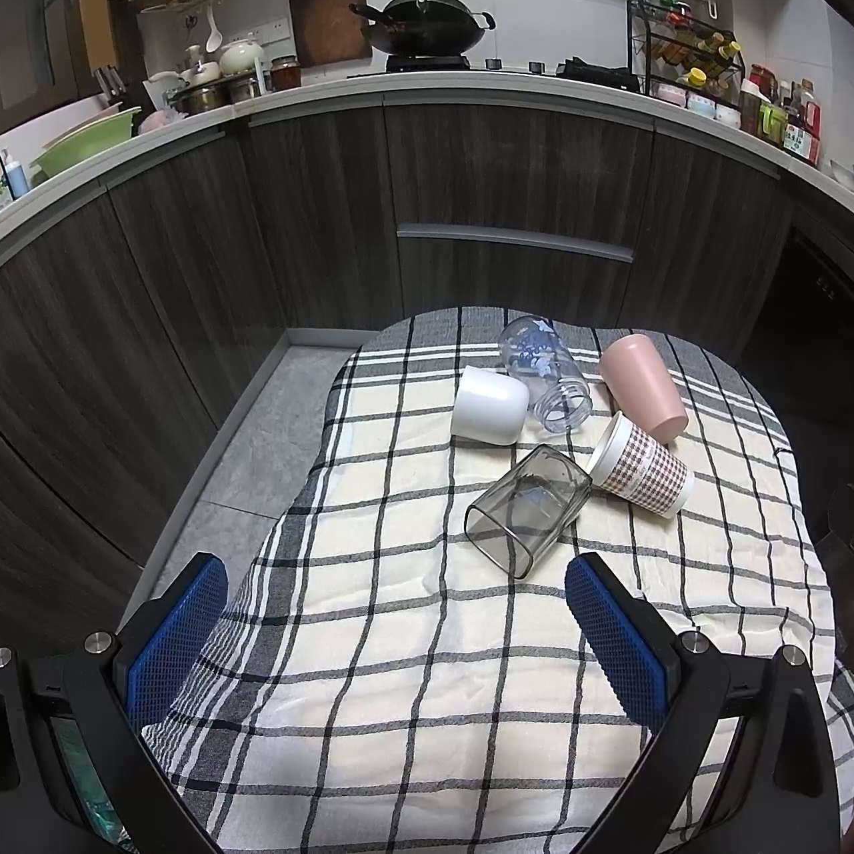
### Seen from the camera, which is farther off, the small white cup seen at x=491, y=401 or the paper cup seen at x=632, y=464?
small white cup

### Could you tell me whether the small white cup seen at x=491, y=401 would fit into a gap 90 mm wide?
yes

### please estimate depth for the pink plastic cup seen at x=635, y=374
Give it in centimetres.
36.8

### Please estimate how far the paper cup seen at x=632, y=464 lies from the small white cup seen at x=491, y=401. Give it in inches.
5.4

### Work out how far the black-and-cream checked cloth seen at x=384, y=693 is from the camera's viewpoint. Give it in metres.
0.257

